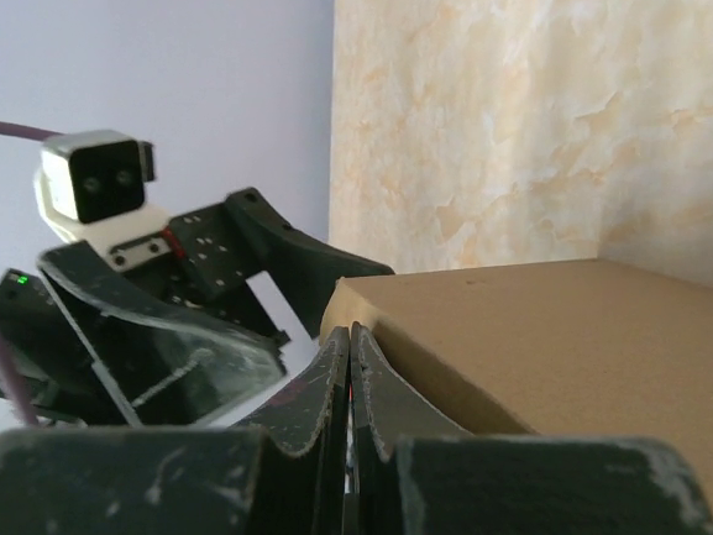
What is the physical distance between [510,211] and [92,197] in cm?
23.4

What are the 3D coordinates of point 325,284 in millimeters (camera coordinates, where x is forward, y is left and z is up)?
(263, 17, -9)

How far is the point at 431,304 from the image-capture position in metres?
0.155

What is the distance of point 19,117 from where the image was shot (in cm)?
57.9

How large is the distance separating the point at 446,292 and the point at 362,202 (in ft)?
1.261

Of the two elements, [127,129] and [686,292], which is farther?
[127,129]

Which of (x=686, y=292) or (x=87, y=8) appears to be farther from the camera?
(x=87, y=8)

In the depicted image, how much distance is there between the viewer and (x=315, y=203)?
0.709 metres

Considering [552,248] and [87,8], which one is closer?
[552,248]

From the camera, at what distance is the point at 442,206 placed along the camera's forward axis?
372 mm

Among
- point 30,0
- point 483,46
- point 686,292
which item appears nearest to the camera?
point 686,292

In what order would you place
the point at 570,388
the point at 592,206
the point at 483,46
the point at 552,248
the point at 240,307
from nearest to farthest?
the point at 570,388, the point at 592,206, the point at 552,248, the point at 240,307, the point at 483,46

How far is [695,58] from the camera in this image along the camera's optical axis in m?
0.183

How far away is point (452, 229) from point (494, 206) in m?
0.055

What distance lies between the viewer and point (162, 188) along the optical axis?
25.33 inches

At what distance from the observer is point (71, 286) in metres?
0.203

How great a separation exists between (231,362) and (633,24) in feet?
0.729

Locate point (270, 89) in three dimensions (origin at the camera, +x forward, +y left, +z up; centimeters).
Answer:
(66.0, 11.8, 24.2)

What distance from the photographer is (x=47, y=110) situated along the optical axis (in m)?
0.586

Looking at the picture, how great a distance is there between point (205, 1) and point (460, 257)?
19.74 inches

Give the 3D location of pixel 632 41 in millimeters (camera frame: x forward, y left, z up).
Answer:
(209, -121, 99)

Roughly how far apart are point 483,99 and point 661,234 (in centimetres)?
15.9

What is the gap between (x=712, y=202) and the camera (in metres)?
0.178
